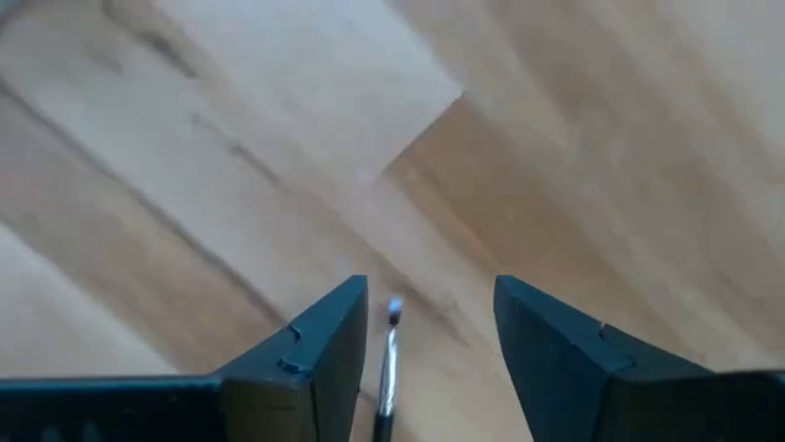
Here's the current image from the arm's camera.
Q: Straight-line distance, gripper fingertips to the brush at (390, 357)?
A. 3.4 centimeters
B. 6.3 centimeters
C. 11.7 centimeters
D. 1.8 centimeters
A: A
